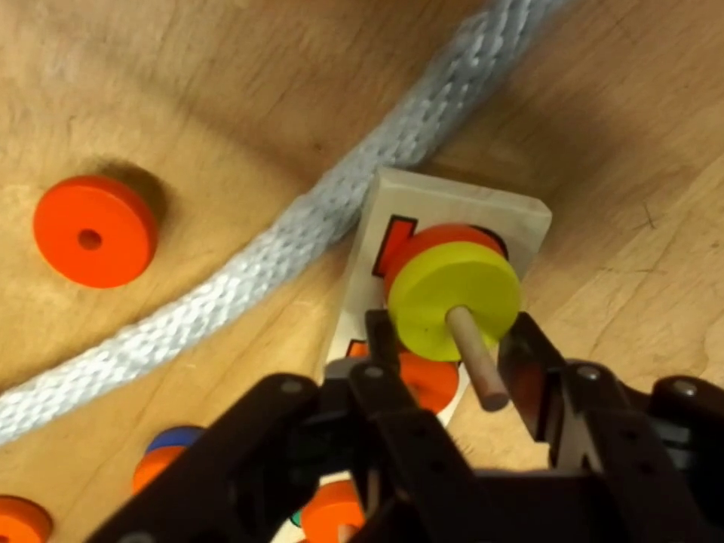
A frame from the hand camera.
distance from camera to point 498,335?

16.0 cm

how far away is point 569,343 from the camera in this shot

21.9 cm

Checking: how far is point 253,133 from my camera right now?

17.4 cm

I want to know how far point 595,468 is from point 305,189.

12.3 cm

How far into the scene is point 305,189, counting from the camera?

18.4 cm

